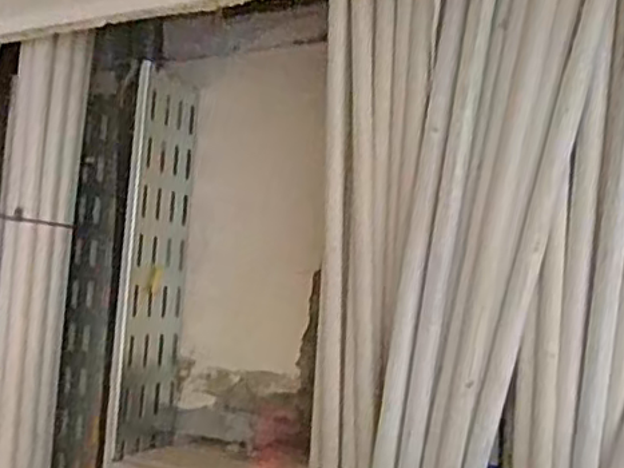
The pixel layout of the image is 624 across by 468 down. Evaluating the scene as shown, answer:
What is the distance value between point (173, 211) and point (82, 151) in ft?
0.50

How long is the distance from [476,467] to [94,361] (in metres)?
0.47

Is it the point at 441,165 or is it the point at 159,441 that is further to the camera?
the point at 159,441

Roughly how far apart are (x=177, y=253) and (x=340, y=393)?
9.60 inches

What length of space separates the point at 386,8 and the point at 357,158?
130 millimetres

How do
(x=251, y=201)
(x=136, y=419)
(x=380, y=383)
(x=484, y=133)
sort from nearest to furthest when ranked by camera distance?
(x=484, y=133) → (x=380, y=383) → (x=136, y=419) → (x=251, y=201)

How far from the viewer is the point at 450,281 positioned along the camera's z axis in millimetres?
654

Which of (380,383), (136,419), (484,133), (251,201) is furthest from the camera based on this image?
(251,201)

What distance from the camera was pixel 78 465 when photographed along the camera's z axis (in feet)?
2.94

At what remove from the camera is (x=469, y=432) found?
660 millimetres

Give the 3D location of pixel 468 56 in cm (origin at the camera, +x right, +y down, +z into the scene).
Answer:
(12.6, -14.3, 62.0)

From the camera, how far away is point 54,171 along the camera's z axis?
83.8 centimetres

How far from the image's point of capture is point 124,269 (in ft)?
2.51

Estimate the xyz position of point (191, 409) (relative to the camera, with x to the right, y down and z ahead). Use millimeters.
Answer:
(-132, 193, 842)

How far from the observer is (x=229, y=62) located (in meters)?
0.83

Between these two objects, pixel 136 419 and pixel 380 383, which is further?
pixel 136 419

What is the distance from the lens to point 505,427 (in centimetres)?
66.1

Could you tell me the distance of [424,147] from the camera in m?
0.65

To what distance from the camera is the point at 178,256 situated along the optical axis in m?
0.84

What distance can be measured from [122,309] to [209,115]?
23.6 cm

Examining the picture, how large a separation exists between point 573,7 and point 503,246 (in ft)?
0.63

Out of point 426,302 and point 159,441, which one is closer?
point 426,302

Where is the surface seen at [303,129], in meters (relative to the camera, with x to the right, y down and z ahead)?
(-0.009, -0.117, 0.854)
